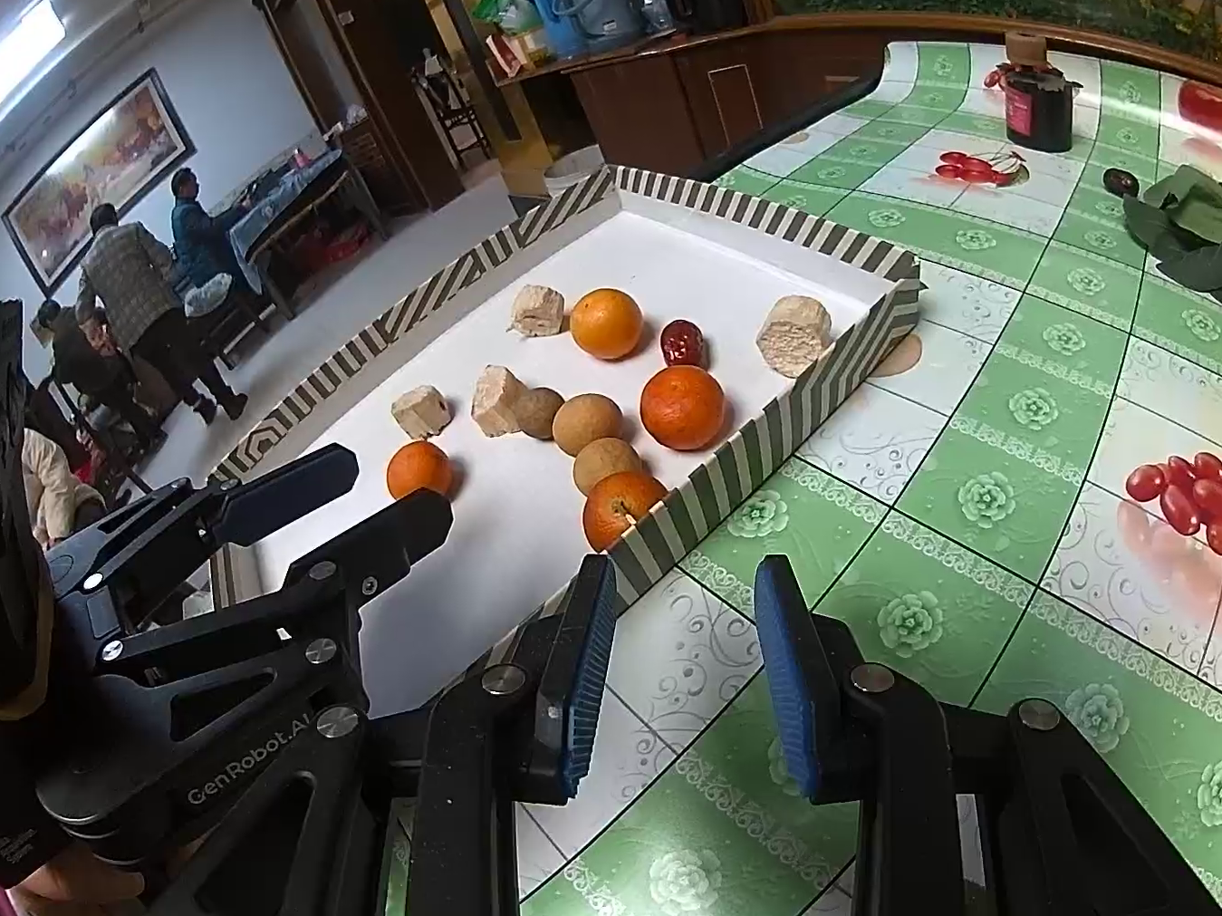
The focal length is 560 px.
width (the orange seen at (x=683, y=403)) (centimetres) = 3.2
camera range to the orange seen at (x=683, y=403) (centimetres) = 20.3
